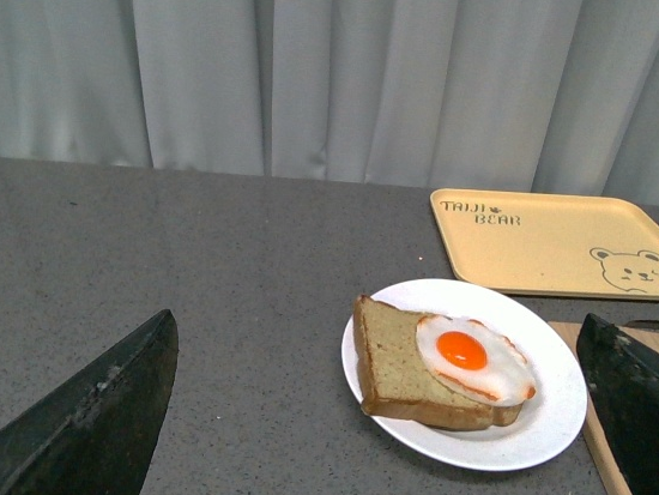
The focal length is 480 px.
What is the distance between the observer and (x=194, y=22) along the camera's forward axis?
61.4 centimetres

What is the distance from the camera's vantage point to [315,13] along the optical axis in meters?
0.594

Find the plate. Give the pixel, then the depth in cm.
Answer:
(545,412), 37.9 cm

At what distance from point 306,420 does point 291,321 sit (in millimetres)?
115

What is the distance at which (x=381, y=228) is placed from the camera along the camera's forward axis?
0.641 metres

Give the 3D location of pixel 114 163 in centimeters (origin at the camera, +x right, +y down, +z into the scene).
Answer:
(-34.2, -13.3, 75.6)

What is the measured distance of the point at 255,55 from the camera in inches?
25.20

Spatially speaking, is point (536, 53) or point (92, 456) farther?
point (536, 53)

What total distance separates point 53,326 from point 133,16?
16.62 inches

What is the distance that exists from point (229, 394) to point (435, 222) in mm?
383

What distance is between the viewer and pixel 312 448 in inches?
14.30

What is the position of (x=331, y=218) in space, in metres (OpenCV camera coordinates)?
(0.002, -0.039, 0.655)

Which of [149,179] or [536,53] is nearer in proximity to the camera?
[536,53]

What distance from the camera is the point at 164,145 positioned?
2.377ft

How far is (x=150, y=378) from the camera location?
0.085 m

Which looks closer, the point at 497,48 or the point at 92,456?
the point at 92,456

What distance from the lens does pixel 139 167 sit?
0.757 metres

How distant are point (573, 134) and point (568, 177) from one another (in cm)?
6.8
